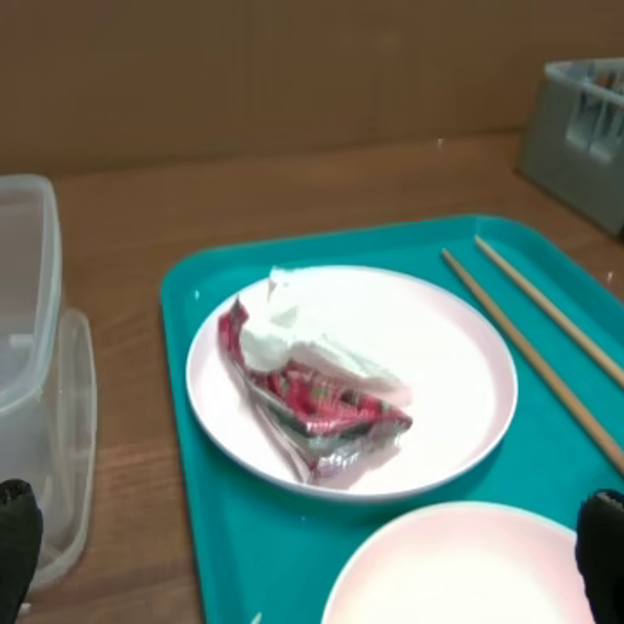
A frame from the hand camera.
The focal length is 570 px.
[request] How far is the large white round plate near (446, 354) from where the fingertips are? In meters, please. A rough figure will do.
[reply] 0.27 meters
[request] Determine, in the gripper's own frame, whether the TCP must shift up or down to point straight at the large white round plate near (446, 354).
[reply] down
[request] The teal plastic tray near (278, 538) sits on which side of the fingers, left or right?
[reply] left
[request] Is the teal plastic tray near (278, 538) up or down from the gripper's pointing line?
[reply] down
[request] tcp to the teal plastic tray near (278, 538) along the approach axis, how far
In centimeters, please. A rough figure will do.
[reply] 11 centimeters
